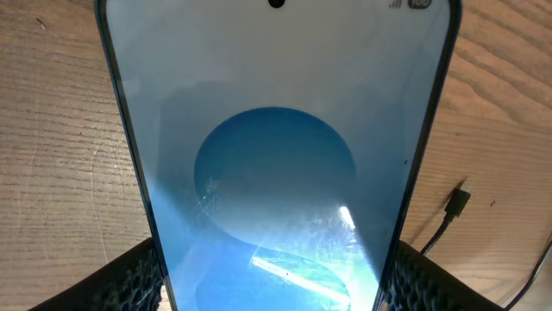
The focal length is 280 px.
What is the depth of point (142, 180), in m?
0.08
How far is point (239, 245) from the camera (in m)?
0.08
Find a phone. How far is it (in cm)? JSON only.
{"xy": [279, 91], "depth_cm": 6.5}
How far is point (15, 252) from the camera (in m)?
0.15
